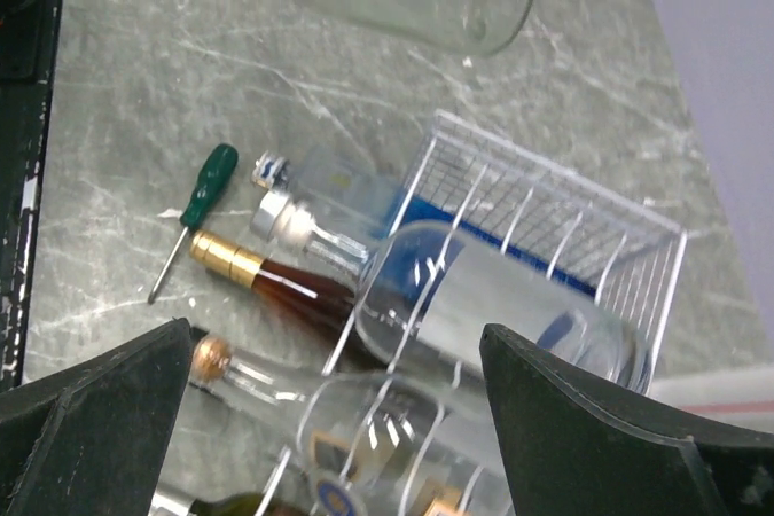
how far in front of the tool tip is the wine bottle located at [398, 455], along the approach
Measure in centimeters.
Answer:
roughly 1.0cm
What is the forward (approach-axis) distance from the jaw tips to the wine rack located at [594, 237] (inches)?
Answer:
roughly 8.4in
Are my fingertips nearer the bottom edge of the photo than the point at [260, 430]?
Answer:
no
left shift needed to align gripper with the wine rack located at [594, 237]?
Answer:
no
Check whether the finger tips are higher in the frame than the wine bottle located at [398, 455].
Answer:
yes
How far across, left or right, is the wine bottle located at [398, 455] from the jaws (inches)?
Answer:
right 1.1in
